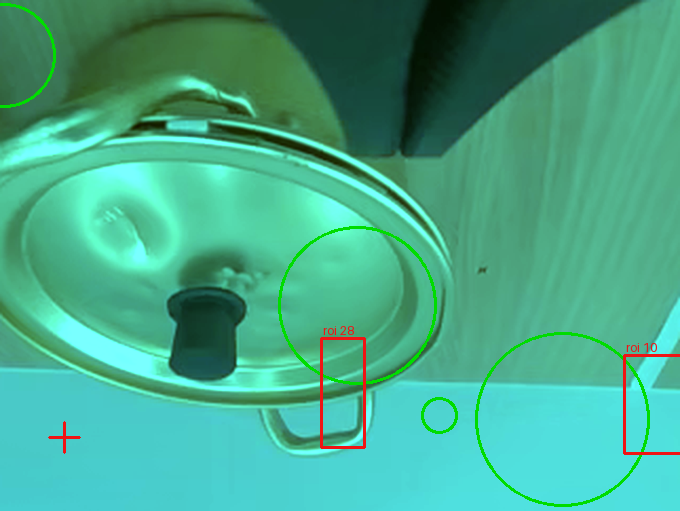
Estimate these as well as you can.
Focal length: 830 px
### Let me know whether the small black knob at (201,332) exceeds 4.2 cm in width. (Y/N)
N

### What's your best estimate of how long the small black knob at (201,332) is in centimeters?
3.2

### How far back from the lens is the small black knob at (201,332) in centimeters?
27.4

